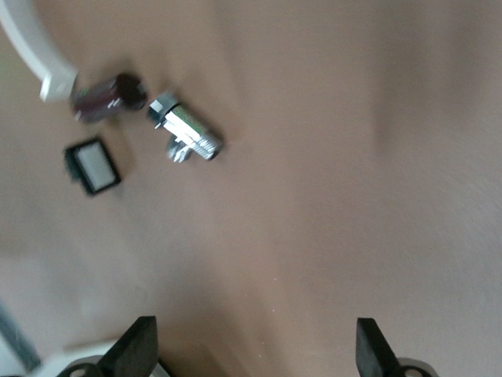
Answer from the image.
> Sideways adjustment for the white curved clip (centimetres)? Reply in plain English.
Measured sideways from the fingers, the position of the white curved clip is 19.5 centimeters to the left.
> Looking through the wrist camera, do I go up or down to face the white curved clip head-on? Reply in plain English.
To point straight at the white curved clip, the robot's hand shifts in its camera picture up.
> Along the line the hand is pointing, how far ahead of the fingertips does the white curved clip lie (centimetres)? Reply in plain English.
The gripper's remaining advance to be level with the white curved clip is 11.9 centimeters.
